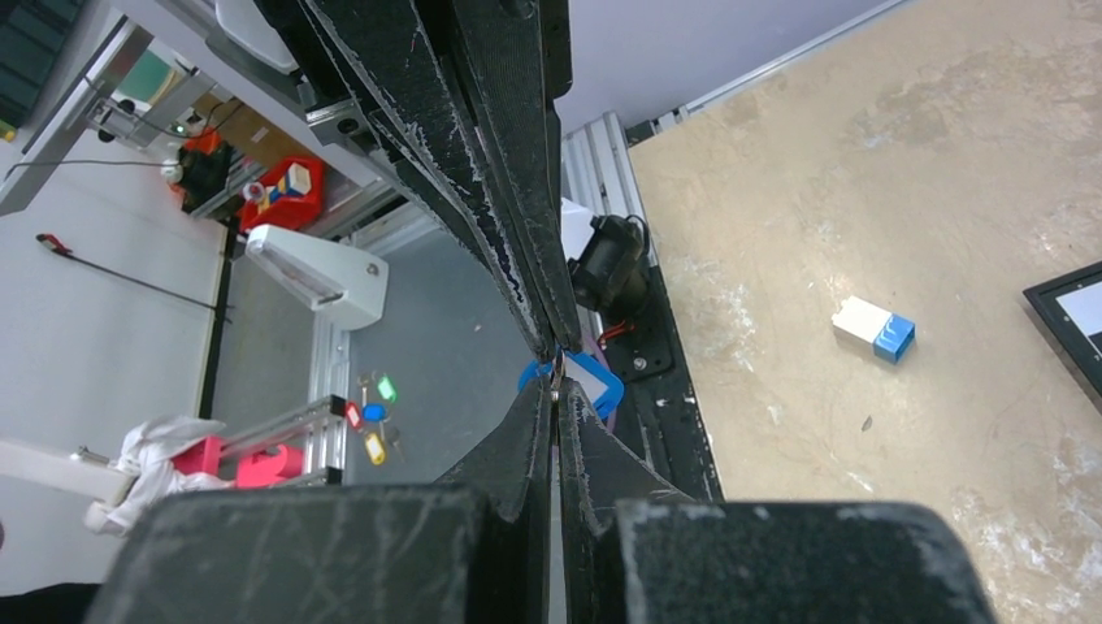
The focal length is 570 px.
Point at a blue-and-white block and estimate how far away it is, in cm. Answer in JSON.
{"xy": [873, 328], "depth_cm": 49.2}
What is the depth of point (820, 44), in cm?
69.4
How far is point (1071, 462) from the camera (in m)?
0.42
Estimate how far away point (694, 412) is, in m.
0.58
